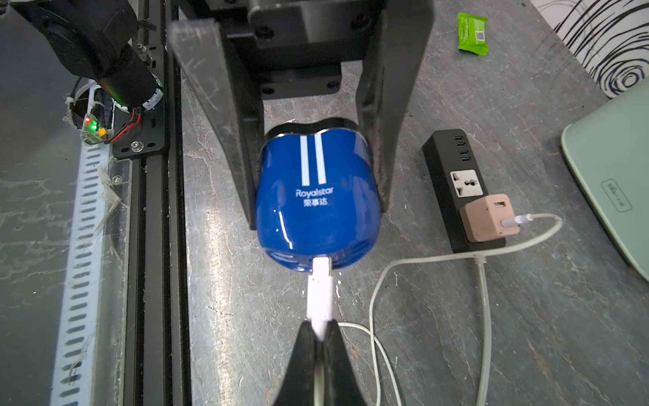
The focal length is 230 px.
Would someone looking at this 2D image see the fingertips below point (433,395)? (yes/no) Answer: no
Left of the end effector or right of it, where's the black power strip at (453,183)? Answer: right
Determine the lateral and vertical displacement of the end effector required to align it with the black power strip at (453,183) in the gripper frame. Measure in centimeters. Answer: right 17 centimeters and down 2 centimeters
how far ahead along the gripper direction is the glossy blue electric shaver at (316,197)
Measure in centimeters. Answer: 2 centimeters
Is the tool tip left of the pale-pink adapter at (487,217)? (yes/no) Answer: yes
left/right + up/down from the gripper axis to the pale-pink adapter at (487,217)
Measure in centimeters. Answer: right 17 centimeters and down 3 centimeters
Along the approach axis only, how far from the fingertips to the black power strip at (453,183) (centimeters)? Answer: 21 centimeters
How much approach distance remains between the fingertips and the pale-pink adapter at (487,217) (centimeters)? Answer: 14 centimeters
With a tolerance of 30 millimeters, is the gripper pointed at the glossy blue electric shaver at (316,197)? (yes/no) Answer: no
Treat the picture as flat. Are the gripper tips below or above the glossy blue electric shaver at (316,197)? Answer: below
